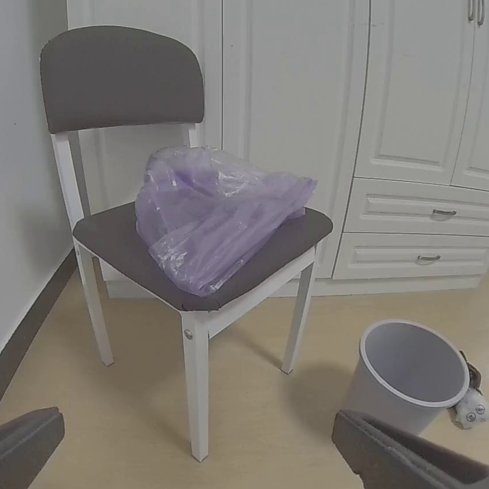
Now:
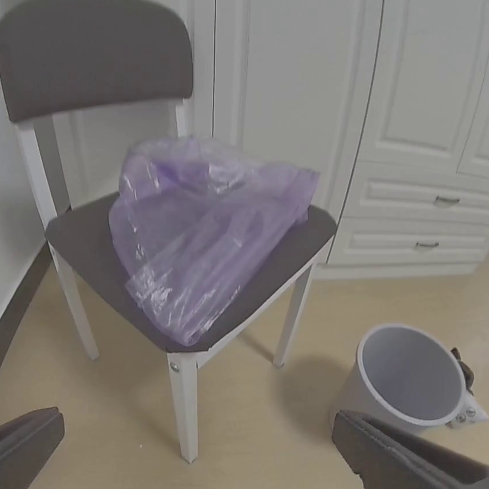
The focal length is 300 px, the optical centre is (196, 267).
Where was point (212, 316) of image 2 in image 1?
[221, 277]
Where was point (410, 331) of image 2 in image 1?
[412, 326]
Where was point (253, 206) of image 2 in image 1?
[257, 202]
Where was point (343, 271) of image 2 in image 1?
[348, 285]
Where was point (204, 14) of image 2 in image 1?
[213, 50]
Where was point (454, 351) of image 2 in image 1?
[460, 351]
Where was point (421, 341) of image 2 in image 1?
[424, 334]
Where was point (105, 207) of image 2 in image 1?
[126, 211]
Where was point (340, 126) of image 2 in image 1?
[337, 145]
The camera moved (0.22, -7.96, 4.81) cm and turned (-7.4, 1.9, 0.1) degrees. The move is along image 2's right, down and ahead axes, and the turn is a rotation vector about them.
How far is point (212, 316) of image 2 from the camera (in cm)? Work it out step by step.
In image 1: (221, 277)
Lens distortion: small
With the camera's turn undone = (221, 277) rotated by (7.4, -1.9, -0.1) degrees = (211, 238)
Disparity in y = 238 − 316 = -78 px
Pixels from centre = 238 − 267 = -29 px
Depth = (focal length × move down − pixels from centre × move ahead) ÷ disparity = (300 × (-7.96) − (-29) × 4.81) ÷ (-78) = (-2388 − (-139.49)) ÷ (-78) = -2248.51 ÷ (-78) = 28.8 cm
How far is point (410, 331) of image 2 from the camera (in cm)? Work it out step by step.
In image 1: (412, 326)
Lens distortion: too large to triangulate
Depth by eye ≈ 53.7 cm
